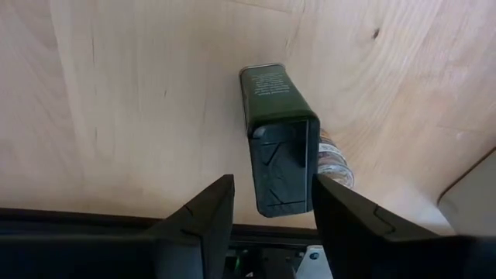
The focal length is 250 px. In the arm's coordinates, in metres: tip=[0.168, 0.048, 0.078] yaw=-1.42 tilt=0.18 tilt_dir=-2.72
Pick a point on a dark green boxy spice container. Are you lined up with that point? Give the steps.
Dark green boxy spice container: pixel (280, 147)
Spot straight below the gripper: (272, 175)
Error right in the picture ≈ 0.003 m
Error up in the picture ≈ 0.015 m
Picture right, in the arm's axes = (cos(yaw), sin(yaw)) = (cos(-1.42), sin(-1.42)) = (0.150, -0.989)
Picture up, in the arm's axes = (-sin(yaw), cos(yaw)) = (0.989, 0.150)
Move = error right · picture right + error up · picture up = 0.003 · (0.150, -0.989) + 0.015 · (0.989, 0.150) = (0.015, -0.001) m
Goal = tip + move = (0.168, 0.048) + (0.015, -0.001) = (0.183, 0.047) m
Length of the move = √(0.015² + (-0.001)²) = 0.015 m
Lined up (within 0.02 m)? 0.015 < 0.02, so yes
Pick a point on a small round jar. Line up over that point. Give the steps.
Small round jar: pixel (339, 164)
Spot straight below the gripper: (272, 175)
Error right in the picture ≈ 0.048 m
Error up in the picture ≈ -0.022 m, after correcting for the viewing angle (in raw pixels, the point is above the landing spot)
Picture right, in the arm's axes = (cos(yaw), sin(yaw)) = (cos(-1.42), sin(-1.42)) = (0.150, -0.989)
Picture up, in the arm's axes = (-sin(yaw), cos(yaw)) = (0.989, 0.150)
Move = error right · picture right + error up · picture up = 0.048 · (0.150, -0.989) + (-0.022) · (0.989, 0.150) = (-0.015, -0.051) m
Goal = tip + move = (0.168, 0.048) + (-0.015, -0.051) = (0.153, -0.003) m
Length of the move = √((-0.015)² + (-0.051)²) = 0.053 m
Lined up before the move (within 0.02 m)? 0.053 ≥ 0.02, so no
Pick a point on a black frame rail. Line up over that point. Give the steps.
Black frame rail: pixel (117, 225)
Spot straight below the gripper: (272, 175)
Error right in the picture ≈ -0.129 m
Error up in the picture ≈ -0.113 m
Picture right, in the arm's axes = (cos(yaw), sin(yaw)) = (cos(-1.42), sin(-1.42)) = (0.150, -0.989)
Picture up, in the arm's axes = (-sin(yaw), cos(yaw)) = (0.989, 0.150)
Move = error right · picture right + error up · picture up = -0.129 · (0.150, -0.989) + (-0.113) · (0.989, 0.150) = (-0.131, 0.111) m
Goal = tip + move = (0.168, 0.048) + (-0.131, 0.111) = (0.037, 0.159) m
Length of the move = √((-0.131)² + 0.111²) = 0.172 m
Lined up before the move (within 0.02 m)? 0.172 ≥ 0.02, so no
